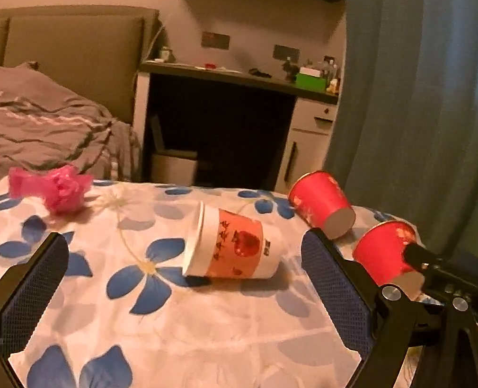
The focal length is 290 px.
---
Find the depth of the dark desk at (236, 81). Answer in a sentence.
It's 1185 millimeters away.

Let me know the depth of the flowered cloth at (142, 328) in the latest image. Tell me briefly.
Approximately 194 millimeters.

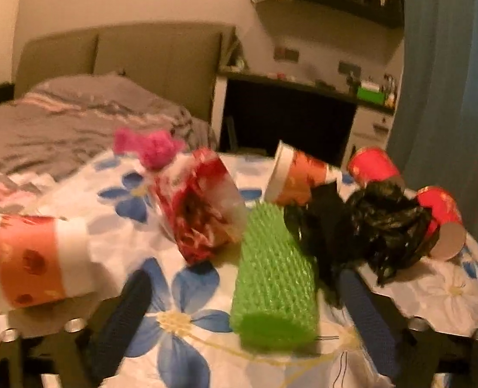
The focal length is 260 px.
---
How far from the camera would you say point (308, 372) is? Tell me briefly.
About 122 millimeters from the camera.

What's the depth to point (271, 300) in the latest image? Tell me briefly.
131 millimeters, roughly.

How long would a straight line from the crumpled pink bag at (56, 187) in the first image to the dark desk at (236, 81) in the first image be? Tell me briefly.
Roughly 1054 millimeters.

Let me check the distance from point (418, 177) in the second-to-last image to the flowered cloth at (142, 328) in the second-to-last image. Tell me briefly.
Close to 863 millimeters.

